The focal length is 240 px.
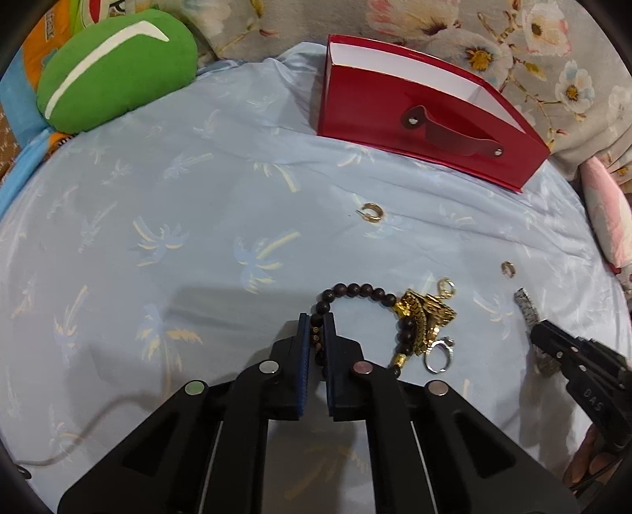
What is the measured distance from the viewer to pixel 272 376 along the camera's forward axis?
0.07 m

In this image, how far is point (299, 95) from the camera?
302mm

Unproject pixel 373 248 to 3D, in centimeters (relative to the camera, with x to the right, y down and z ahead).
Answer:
(4.0, -0.5, 16.6)

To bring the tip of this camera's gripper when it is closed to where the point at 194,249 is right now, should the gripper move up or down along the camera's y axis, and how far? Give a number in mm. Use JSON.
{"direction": "up", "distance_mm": 39}

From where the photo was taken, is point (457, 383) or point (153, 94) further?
point (153, 94)

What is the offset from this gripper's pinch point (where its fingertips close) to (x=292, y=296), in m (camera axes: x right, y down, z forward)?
(-0.013, -0.012, 0.007)

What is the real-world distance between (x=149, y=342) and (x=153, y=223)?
0.09 m

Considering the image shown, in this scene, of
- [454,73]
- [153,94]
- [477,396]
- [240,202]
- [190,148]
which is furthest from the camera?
[454,73]

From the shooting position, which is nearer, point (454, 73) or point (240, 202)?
point (240, 202)

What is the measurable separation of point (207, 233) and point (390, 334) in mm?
134

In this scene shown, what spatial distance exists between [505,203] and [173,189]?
1.226ft

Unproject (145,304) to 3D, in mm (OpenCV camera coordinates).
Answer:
(-101, 29, 118)

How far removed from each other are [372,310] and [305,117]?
0.25 m

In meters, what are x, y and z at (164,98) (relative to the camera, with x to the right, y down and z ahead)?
(-0.249, -0.261, 0.280)

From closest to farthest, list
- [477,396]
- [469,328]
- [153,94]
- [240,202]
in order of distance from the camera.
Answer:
[477,396] < [469,328] < [240,202] < [153,94]

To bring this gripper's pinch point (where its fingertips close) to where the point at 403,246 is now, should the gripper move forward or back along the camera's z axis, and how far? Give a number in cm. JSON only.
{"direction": "forward", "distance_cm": 4.2}

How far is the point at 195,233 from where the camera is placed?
152mm

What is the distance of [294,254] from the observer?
0.15 metres

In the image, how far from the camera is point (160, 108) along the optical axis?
26.4 cm

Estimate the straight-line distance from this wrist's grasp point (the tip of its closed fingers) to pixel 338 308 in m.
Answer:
0.02

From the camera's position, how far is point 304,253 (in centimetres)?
15.6

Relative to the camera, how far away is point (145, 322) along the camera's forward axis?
11.2 centimetres

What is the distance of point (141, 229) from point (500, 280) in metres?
0.30

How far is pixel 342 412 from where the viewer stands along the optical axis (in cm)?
6.5

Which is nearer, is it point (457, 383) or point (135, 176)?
point (457, 383)

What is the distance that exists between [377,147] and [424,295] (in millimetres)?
179

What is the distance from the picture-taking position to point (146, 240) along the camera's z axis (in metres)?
0.14
